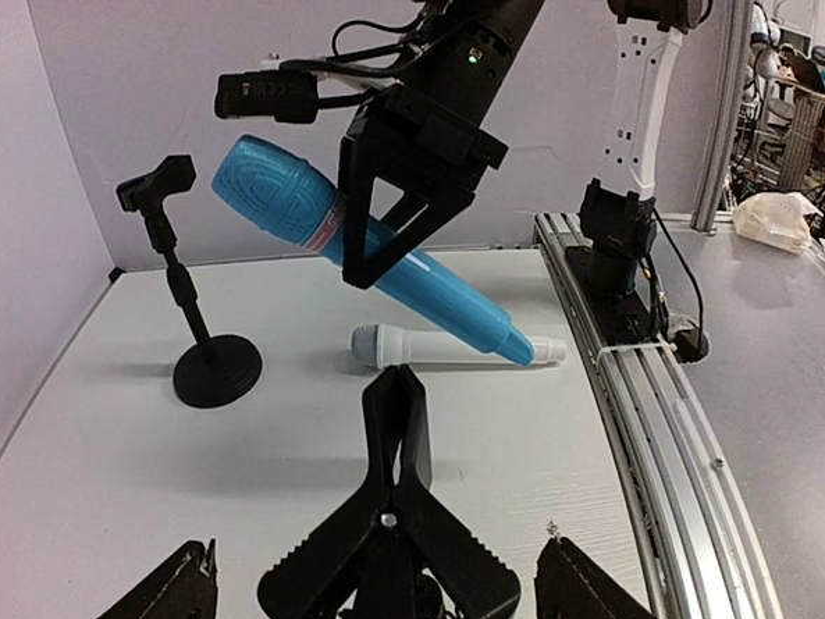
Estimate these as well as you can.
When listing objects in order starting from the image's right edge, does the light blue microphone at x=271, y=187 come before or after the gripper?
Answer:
after
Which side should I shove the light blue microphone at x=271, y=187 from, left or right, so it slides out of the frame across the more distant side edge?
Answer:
left
